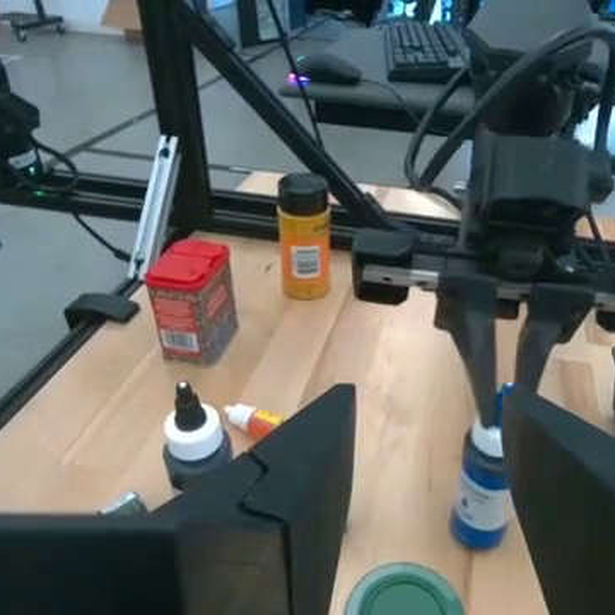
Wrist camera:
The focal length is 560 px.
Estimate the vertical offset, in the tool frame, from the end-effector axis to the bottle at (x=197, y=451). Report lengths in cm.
For the arm to point straight at the bottle at (x=197, y=451), its up/down shift in the gripper's frame is 11 centimetres down.

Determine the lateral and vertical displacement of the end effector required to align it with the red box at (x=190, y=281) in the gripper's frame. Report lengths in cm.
It's 16 centimetres to the left and 7 centimetres down in the gripper's frame.

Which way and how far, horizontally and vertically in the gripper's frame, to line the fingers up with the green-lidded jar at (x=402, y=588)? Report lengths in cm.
1 centimetre to the left, 11 centimetres down.

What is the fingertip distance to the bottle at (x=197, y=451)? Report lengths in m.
Approx. 0.20 metres.

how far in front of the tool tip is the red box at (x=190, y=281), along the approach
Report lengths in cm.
Approx. 29 centimetres.

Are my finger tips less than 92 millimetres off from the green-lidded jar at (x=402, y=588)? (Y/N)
N.

